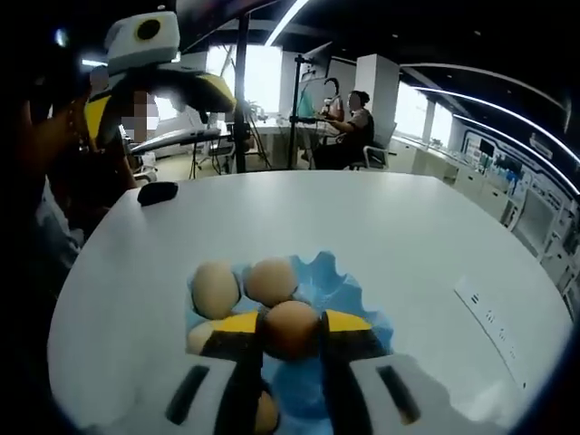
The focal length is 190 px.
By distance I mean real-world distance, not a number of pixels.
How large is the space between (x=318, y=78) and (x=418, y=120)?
16.219 feet

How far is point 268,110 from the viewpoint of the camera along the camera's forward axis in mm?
3549

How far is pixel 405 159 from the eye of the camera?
8.012 feet

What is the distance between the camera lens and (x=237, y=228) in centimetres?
26.9

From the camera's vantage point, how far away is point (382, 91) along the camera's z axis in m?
2.932

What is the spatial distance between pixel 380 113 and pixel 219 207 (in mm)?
4167

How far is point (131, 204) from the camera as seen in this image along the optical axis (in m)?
0.311

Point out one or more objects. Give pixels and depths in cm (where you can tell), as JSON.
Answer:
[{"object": "white counter", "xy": [381, 227], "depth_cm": 29.7}, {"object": "brown egg", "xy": [290, 327], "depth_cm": 9.8}, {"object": "white strip", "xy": [488, 316]}, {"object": "blue egg tray", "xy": [349, 290], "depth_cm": 15.3}]

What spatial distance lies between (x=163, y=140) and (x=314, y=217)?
441 millimetres

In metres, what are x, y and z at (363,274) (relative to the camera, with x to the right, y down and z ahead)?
(0.085, 0.061, 0.210)

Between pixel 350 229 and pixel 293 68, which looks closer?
pixel 350 229

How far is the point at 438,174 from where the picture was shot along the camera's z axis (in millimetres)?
2569

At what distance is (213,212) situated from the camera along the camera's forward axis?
0.302 m

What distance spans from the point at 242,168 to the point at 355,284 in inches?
23.87

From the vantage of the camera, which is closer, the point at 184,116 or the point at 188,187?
the point at 188,187

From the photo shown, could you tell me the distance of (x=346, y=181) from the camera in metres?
0.470

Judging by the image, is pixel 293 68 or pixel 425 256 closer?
pixel 425 256

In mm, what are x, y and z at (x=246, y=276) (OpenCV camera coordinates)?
(-40, 46, 155)
